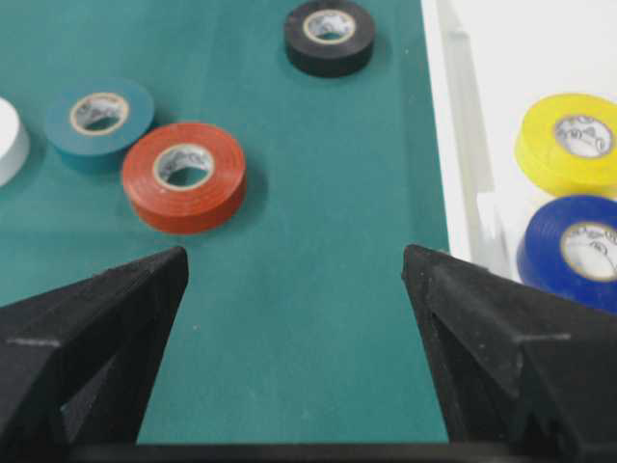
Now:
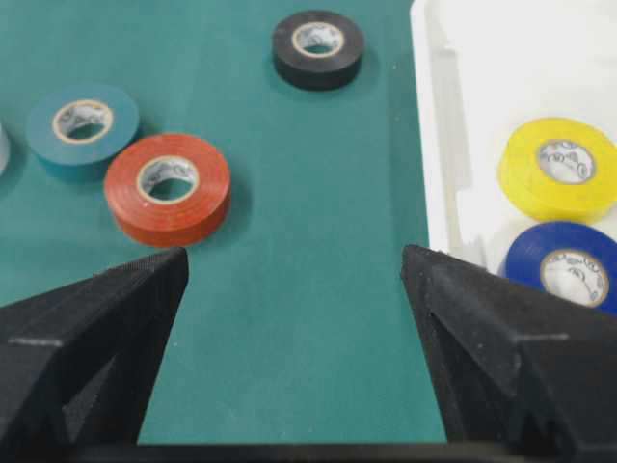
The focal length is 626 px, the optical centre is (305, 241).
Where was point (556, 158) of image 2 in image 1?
[574, 134]
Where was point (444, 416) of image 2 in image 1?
on the gripper
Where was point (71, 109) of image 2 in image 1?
[88, 102]
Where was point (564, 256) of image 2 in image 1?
[585, 229]
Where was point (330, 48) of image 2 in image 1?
[341, 35]
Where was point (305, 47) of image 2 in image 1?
[316, 35]
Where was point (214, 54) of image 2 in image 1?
[227, 45]
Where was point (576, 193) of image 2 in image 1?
[594, 167]
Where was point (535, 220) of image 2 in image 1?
[553, 195]
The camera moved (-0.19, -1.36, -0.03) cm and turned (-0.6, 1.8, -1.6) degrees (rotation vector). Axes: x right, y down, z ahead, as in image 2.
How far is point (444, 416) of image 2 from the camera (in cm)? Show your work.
Same point in image 1: it moves with the camera, so can't triangulate
Depth ~ 12.4 cm
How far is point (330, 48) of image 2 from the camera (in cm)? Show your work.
Same point in image 1: (341, 35)
Lens distortion: small
Corrected for the turn = (341, 35) rotated by (0.6, -1.8, 1.6) degrees = (327, 29)
Parallax in y = 29 - 48 = -19 px
Pixels from centre = 29 - 241 = -212 px
Depth = (focal length * move down - pixels from centre * move ahead) / parallax = (626 * (-1.36) - (-212) * (-0.03)) / (-19) = (-851.36 - 6.36) / (-19) = -857.72 / (-19) = 45.1 cm
